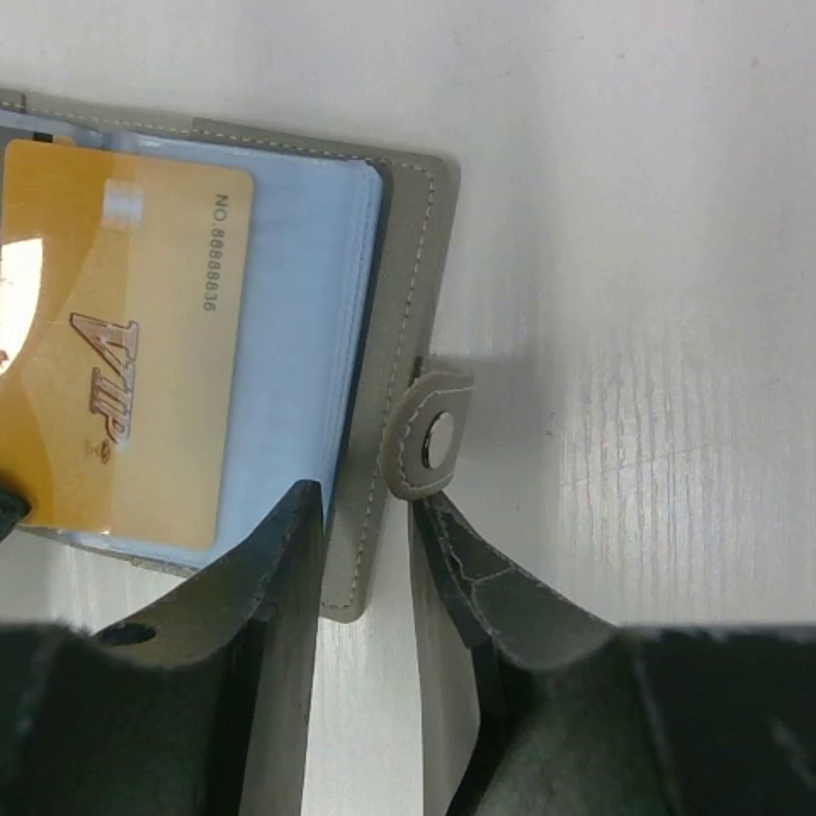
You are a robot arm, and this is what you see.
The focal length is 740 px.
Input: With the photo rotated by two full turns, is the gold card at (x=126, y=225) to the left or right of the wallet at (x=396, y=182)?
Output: Left
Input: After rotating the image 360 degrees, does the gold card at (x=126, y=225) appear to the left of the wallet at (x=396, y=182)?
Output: Yes
